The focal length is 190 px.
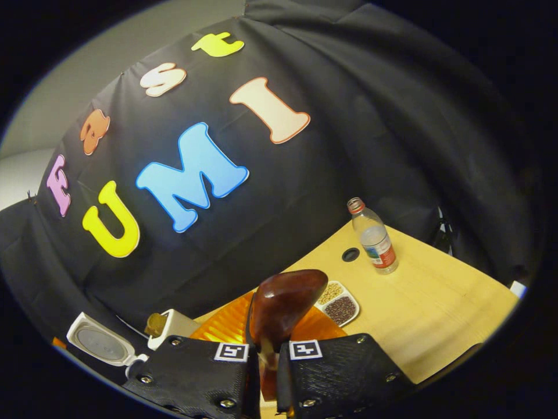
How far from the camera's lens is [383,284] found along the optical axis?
331mm

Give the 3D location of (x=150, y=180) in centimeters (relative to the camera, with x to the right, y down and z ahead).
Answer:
(-45.2, -12.2, 53.5)

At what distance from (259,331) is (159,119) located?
0.752m

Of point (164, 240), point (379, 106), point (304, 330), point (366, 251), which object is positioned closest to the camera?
point (304, 330)

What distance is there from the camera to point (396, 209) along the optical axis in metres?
0.609

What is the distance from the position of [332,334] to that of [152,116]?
2.641 feet

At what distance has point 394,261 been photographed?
338mm

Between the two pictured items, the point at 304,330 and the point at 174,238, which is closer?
the point at 304,330

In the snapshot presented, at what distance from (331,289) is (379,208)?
405mm

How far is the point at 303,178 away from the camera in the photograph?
0.601 m

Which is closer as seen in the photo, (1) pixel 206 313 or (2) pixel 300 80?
(2) pixel 300 80

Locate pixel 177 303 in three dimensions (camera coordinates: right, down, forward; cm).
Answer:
(-43.4, 46.5, 62.3)

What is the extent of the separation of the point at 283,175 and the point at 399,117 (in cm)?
46.1

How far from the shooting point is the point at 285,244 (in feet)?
2.108

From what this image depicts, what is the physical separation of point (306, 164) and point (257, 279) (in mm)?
499

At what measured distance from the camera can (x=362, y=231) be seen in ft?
1.057

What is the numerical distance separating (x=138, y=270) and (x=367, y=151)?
1.020 meters

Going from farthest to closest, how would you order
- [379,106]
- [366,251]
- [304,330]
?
[379,106] → [366,251] → [304,330]

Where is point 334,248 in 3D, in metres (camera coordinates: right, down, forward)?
(0.173, 0.136, 0.545)

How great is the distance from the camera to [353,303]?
329mm

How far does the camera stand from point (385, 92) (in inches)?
15.75

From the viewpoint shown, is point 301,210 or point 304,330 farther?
point 301,210

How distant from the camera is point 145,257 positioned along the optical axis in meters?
0.567
